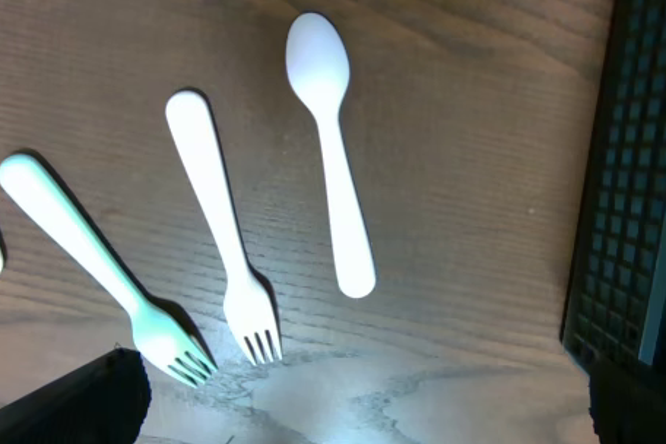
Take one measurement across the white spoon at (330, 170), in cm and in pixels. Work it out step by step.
Actual span ≈ 15.9 cm
Edge pixels: (311, 14), (346, 294)
Apparent span = sqrt((346 - 311)^2 + (294 - 14)^2) = 282 px
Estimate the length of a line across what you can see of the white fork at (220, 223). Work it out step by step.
Actual span ≈ 16.0 cm
Edge pixels: (178, 93), (265, 361)
Apparent span = sqrt((265 - 178)^2 + (361 - 93)^2) = 282 px
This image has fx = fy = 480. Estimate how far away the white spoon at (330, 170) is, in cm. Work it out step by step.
Distance = focal length * actual span / apparent span = 480 * 15.9 / 282 = 27.1 cm
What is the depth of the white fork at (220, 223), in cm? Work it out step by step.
Distance = focal length * actual span / apparent span = 480 * 16.0 / 282 = 27.2 cm
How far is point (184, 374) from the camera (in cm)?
27.1
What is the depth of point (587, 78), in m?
0.28
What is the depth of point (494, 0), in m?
0.27
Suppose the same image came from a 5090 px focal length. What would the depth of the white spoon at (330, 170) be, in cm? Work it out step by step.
Distance = focal length * actual span / apparent span = 5090 * 15.9 / 282 = 287.0 cm
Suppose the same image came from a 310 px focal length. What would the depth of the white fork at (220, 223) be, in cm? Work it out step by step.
Distance = focal length * actual span / apparent span = 310 * 16.0 / 282 = 17.6 cm
